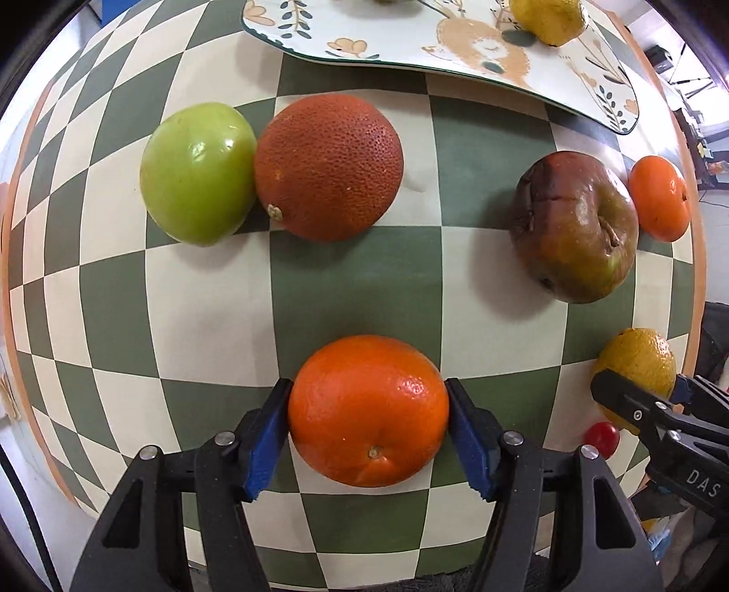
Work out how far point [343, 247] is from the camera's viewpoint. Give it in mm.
approx. 121 mm
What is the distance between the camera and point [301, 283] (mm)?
approx. 122 mm
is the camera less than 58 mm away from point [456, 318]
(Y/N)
N
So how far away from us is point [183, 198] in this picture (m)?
approx. 0.075 m
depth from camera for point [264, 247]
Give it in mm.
approx. 119 mm
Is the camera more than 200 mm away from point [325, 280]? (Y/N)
N
